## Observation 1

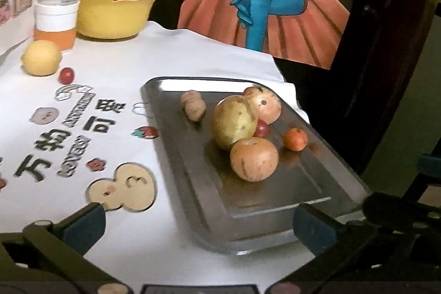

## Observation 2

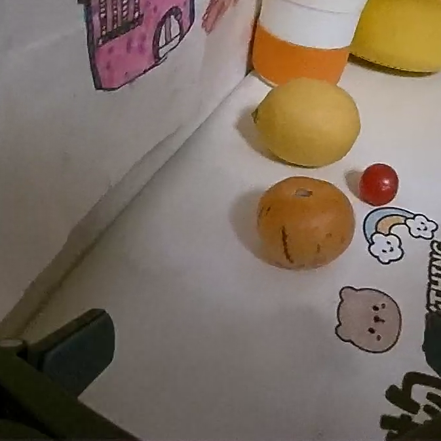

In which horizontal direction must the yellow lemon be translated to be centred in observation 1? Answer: right
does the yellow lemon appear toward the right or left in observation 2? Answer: right
